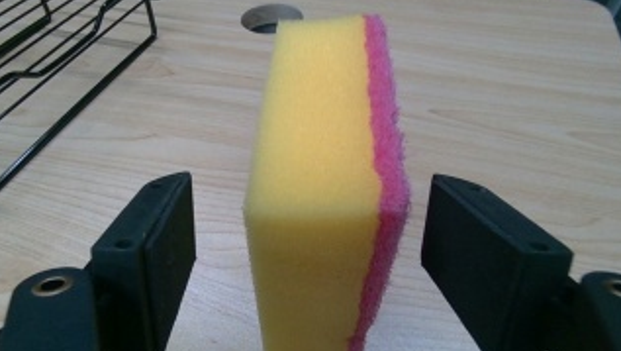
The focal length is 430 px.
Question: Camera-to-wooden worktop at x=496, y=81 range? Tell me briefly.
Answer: Maybe 28.9 cm.

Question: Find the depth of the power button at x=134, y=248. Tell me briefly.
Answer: The camera can't see the power button from here.

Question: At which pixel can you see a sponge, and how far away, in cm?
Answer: x=328, y=210, 8.2 cm

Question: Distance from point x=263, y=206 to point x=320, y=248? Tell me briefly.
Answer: Somewhere around 1.5 cm.

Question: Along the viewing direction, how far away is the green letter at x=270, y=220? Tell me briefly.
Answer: I can't see the green letter here.

